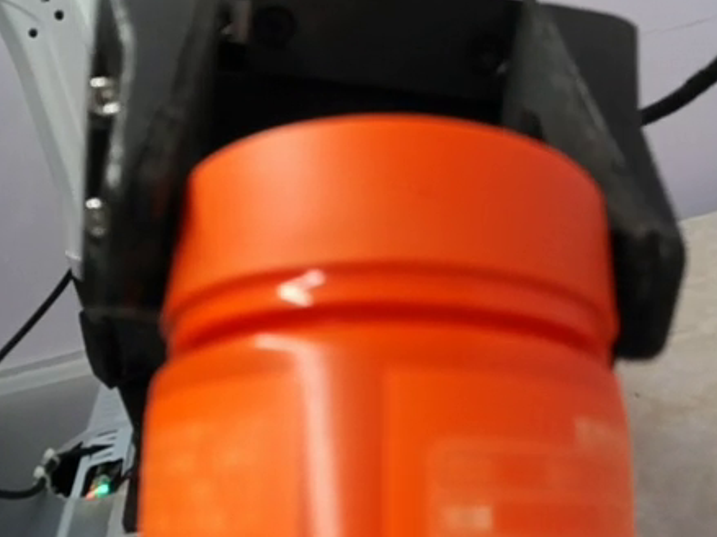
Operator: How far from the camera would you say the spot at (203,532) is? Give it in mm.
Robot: roughly 67 mm
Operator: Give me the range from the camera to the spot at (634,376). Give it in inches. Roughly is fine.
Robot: roughly 21 in
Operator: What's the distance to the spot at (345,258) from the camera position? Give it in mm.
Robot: roughly 69 mm
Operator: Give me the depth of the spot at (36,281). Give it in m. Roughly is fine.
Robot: roughly 0.74 m
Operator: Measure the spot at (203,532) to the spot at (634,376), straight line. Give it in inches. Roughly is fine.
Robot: roughly 20 in
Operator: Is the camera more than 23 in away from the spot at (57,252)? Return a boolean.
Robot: true
